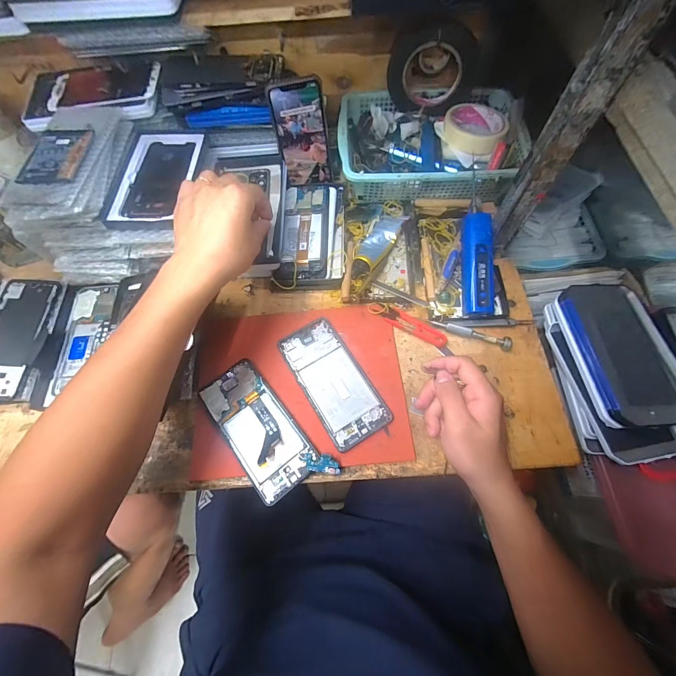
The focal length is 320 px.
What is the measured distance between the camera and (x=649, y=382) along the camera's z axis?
351 millimetres

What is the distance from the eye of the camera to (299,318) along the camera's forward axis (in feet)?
1.437

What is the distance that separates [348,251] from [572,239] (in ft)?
1.394

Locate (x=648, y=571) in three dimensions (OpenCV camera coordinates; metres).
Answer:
(0.332, 0.251, 0.343)

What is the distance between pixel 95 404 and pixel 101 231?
248 mm

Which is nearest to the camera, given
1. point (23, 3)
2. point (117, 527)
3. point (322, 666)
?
point (322, 666)

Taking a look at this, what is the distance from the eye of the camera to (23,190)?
34.6 cm

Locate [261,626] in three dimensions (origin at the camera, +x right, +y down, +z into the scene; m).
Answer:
(-0.087, 0.330, 0.365)

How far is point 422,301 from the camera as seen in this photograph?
0.432 meters

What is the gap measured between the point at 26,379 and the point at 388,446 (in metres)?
0.447

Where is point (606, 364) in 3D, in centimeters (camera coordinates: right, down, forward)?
(29.8, 3.0, 35.5)

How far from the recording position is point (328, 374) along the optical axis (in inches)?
15.87

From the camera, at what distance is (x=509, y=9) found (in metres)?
0.415

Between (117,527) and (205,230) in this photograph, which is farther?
(117,527)

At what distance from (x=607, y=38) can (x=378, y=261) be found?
27.9cm

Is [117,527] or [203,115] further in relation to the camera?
[117,527]

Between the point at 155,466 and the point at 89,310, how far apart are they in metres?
0.237

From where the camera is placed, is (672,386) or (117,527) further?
(117,527)

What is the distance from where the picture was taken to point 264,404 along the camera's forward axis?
38.0cm

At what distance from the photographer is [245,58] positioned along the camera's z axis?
17.61 inches

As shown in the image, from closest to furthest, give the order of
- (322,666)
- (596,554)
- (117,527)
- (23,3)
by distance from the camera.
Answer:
(322,666) < (23,3) < (596,554) < (117,527)

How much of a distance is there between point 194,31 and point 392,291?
1.242 ft

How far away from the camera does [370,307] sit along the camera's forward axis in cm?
43.6
